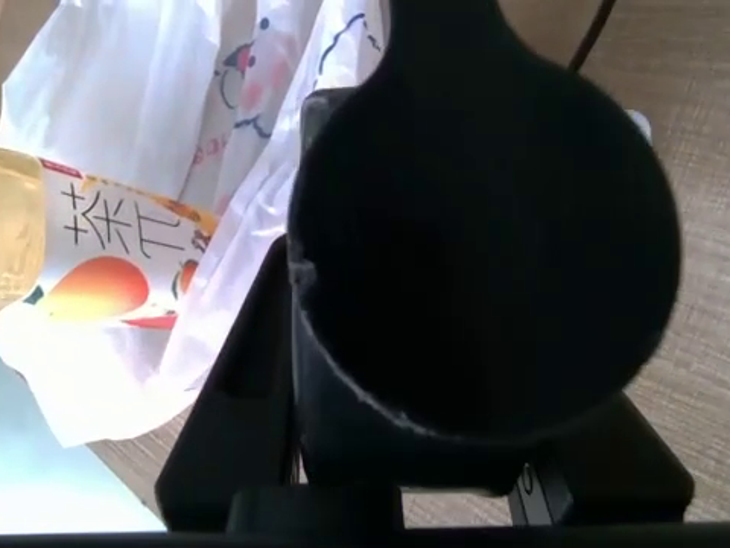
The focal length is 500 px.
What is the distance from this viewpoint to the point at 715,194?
0.179m

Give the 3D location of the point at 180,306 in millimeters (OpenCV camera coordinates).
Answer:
(-79, 14, 208)

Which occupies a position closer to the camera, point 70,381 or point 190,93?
point 70,381

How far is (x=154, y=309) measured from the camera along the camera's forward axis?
8.70 inches

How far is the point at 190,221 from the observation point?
0.239 m

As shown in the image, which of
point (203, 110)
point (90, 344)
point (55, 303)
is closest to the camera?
point (55, 303)

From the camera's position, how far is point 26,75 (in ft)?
1.021

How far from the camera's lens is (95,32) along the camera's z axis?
315 millimetres

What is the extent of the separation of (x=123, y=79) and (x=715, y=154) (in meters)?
0.322

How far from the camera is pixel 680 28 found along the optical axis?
0.194m

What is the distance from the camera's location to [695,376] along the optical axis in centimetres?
17.2

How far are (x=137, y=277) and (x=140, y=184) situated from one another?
5.49 inches

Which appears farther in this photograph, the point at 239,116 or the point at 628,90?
the point at 239,116

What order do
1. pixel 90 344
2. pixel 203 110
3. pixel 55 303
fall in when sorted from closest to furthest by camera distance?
pixel 55 303, pixel 90 344, pixel 203 110

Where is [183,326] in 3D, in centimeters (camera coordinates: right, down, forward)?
(-7.7, 2.2, 20.7)

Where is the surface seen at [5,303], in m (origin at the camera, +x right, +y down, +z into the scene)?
(-0.135, 0.011, 0.178)

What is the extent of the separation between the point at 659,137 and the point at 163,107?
27.2 cm

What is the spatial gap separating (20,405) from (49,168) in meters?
1.805

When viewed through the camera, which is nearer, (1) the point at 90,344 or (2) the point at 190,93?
(1) the point at 90,344

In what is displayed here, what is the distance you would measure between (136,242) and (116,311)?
3.2 centimetres

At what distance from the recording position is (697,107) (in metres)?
0.186

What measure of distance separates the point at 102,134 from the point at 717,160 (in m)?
0.333

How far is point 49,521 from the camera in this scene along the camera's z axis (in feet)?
4.663
